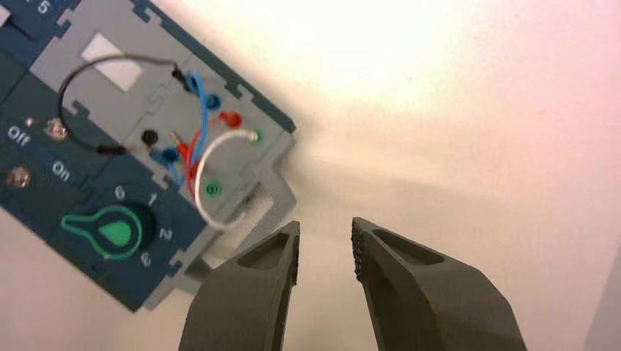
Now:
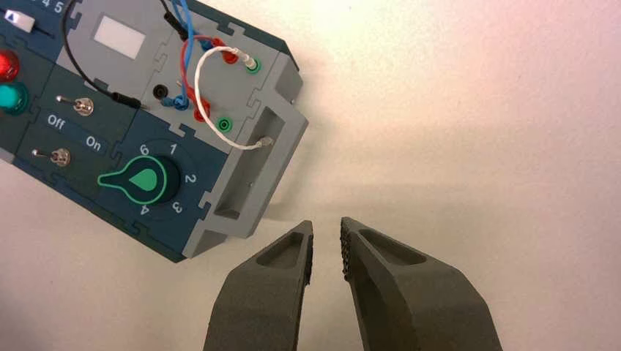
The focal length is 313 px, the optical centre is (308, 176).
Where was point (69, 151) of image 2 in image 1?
[29, 172]
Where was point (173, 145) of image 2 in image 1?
[153, 195]
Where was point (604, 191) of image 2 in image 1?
[530, 300]
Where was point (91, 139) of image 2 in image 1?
[59, 166]
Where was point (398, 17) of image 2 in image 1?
[401, 100]
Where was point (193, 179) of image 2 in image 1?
[168, 235]
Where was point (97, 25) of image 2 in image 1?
[88, 42]
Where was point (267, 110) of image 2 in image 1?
[259, 184]
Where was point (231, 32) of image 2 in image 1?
[239, 95]
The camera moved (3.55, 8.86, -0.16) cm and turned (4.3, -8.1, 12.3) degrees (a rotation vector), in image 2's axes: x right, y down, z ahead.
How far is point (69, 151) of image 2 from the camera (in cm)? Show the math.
In image 1: (29, 172)
Lens distortion: small
Without the rotation = (29, 172) rotated by (-4.3, 8.1, -12.3) degrees = (105, 244)
Disparity in y = 244 - 151 = 93 px
Pixels from centre = 244 - 176 = 68 px
Depth = (focal length * move down - pixels from centre * move ahead) / disparity = (313 * 8.86 - 68 * (-0.16)) / 93 = (2773.18 - (-10.88)) / 93 = 2784.06 / 93 = 29.9 cm
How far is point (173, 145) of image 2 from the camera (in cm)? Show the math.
In image 1: (153, 195)
Lens distortion: small
Without the rotation = (153, 195) rotated by (-4.3, 8.1, -12.3) degrees = (213, 244)
Disparity in y = 244 - 145 = 99 px
Pixels from centre = 244 - 176 = 68 px
Depth = (focal length * move down - pixels from centre * move ahead) / disparity = (313 * 8.86 - 68 * (-0.16)) / 99 = (2773.18 - (-10.88)) / 99 = 2784.06 / 99 = 28.1 cm
